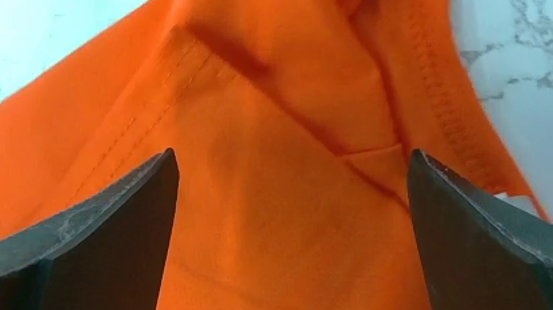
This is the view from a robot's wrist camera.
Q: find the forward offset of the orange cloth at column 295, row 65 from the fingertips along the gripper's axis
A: Around 32 millimeters
